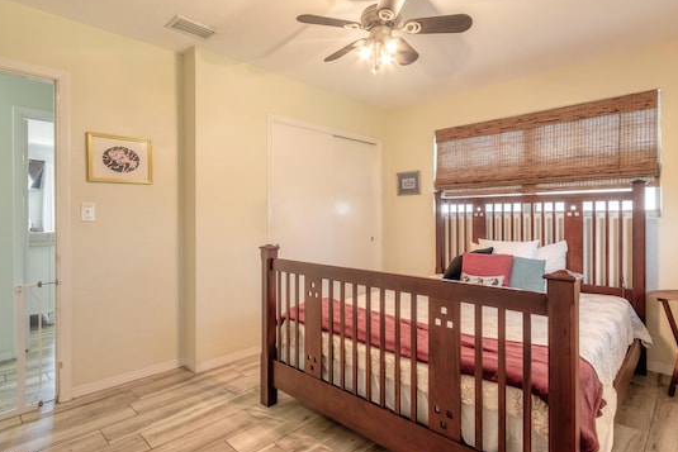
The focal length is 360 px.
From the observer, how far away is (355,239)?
13.1ft

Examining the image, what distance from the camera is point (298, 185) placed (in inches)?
134

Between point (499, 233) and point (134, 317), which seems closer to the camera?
point (134, 317)

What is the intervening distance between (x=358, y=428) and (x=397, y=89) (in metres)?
2.98

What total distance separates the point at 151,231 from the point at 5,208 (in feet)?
4.50

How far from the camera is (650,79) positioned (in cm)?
256

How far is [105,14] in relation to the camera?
2.23 meters

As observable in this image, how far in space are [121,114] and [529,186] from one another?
11.0ft

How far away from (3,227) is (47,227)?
1.50m

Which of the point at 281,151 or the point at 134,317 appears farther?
the point at 281,151

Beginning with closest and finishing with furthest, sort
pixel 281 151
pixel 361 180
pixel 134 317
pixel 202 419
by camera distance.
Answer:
pixel 202 419
pixel 134 317
pixel 281 151
pixel 361 180

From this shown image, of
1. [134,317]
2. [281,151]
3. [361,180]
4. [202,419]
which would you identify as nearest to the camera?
[202,419]

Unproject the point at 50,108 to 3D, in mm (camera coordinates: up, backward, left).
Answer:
(1041, -3149, 2537)

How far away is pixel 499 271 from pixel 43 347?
13.1 ft

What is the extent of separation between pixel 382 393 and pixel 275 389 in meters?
0.86

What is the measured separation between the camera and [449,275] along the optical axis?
9.28 ft

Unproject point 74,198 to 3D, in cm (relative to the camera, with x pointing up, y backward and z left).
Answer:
(19, -236, 173)

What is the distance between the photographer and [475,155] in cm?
349

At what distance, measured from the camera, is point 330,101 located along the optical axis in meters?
3.64

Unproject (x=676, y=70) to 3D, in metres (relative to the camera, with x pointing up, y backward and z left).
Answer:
(1.12, -2.47, -2.42)

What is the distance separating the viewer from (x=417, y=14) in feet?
7.02

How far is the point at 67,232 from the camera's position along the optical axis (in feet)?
7.66
